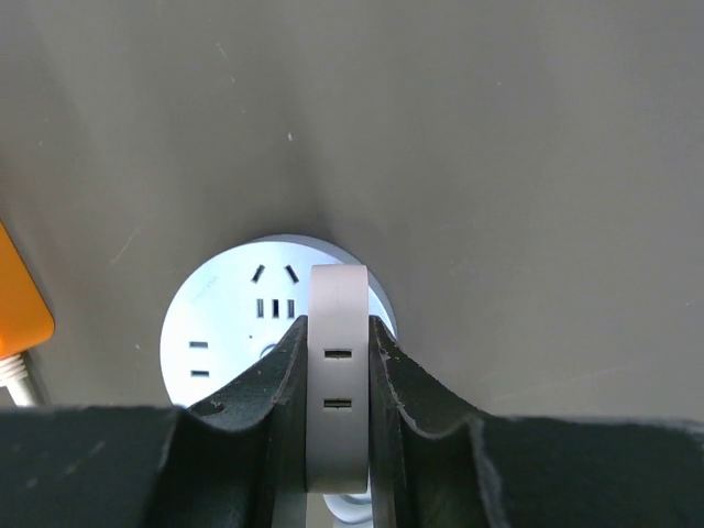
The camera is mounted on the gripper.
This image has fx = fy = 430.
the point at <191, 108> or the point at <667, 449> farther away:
The point at <191, 108>.
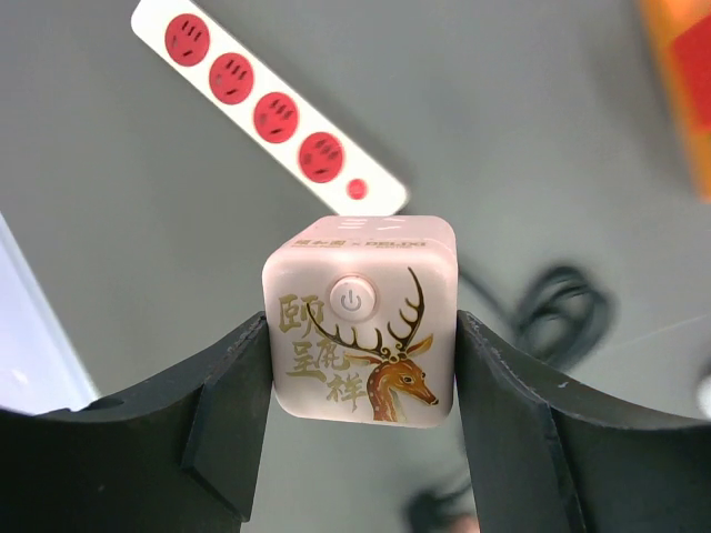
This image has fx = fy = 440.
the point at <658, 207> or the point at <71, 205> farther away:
The point at <71, 205>.
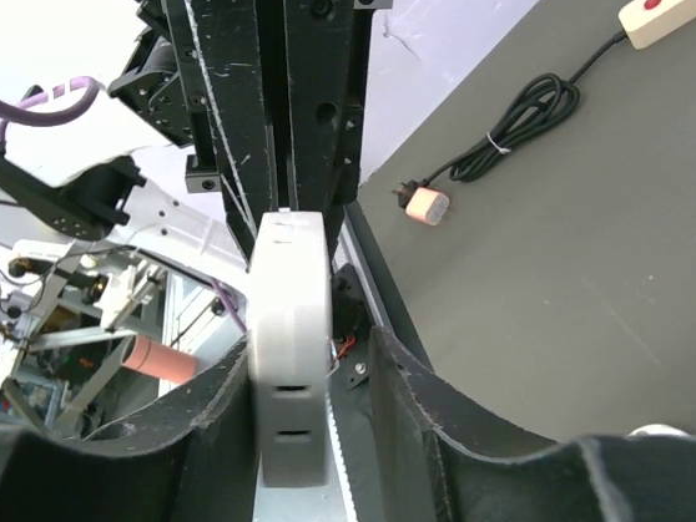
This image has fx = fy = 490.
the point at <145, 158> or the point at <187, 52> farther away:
The point at <145, 158>.
